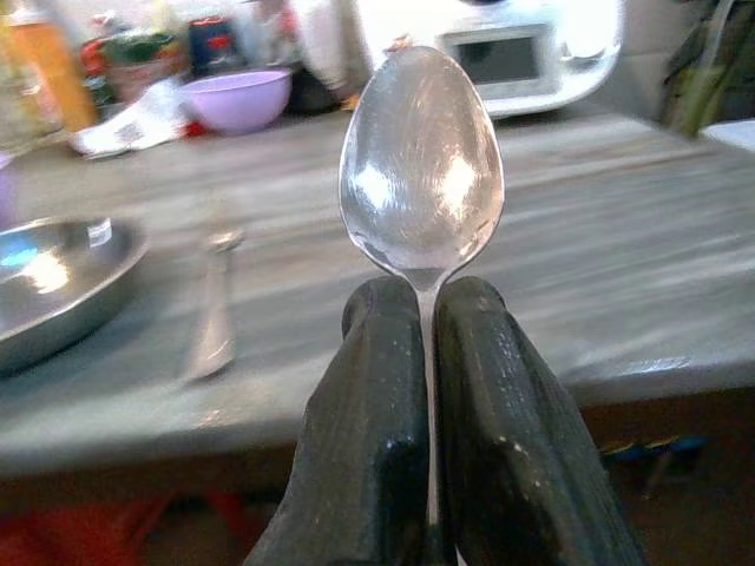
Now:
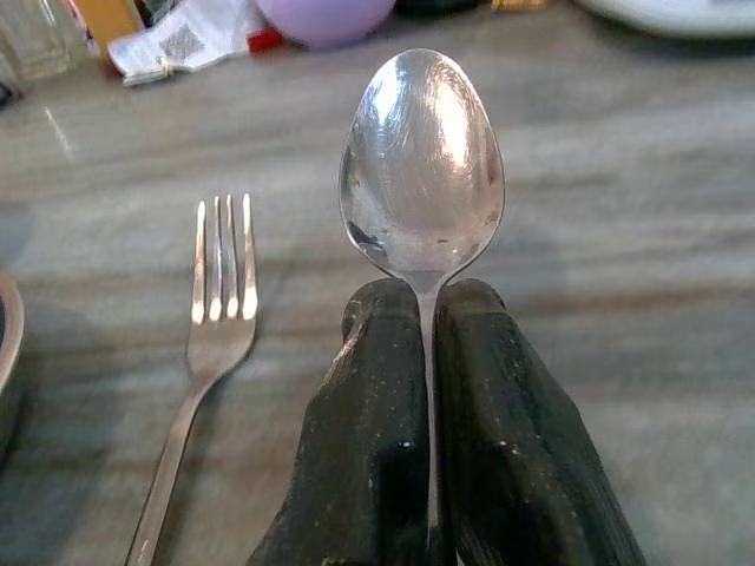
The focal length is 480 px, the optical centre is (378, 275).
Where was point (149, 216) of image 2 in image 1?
[157, 210]
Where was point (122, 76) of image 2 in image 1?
[82, 154]
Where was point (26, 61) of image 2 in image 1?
out of view
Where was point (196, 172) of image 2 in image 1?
[177, 193]
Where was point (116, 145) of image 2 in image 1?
[108, 187]
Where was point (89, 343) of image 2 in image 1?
[154, 248]
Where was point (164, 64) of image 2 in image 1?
[119, 146]
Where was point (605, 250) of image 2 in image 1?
hidden
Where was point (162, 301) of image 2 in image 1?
[186, 233]
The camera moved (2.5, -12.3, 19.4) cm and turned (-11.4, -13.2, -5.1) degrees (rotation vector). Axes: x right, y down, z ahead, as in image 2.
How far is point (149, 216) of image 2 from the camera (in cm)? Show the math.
In image 1: (157, 210)
Lens distortion: small
Without the rotation = (157, 210) rotated by (11.4, 13.2, 5.1) degrees = (283, 103)
Parallax in x = 283 − 149 = 134 px
Pixels from centre = 283 − 378 = -95 px
Depth = (focal length × move right − pixels from centre × move ahead) / parallax = (480 × 2.5 − (-95) × 19.4) / 134 = (1200 − (-1843)) / 134 = 3043 / 134 = 22.7 cm
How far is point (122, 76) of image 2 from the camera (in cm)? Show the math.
In image 1: (82, 154)
Lens distortion: small
Without the rotation = (82, 154) rotated by (11.4, 13.2, 5.1) degrees = (218, 44)
Parallax in x = 218 − 122 = 96 px
Pixels from centre = 218 − 378 = -160 px
Depth = (focal length × move right − pixels from centre × move ahead) / parallax = (480 × 2.5 − (-160) × 19.4) / 96 = (1200 − (-3104)) / 96 = 4304 / 96 = 44.8 cm
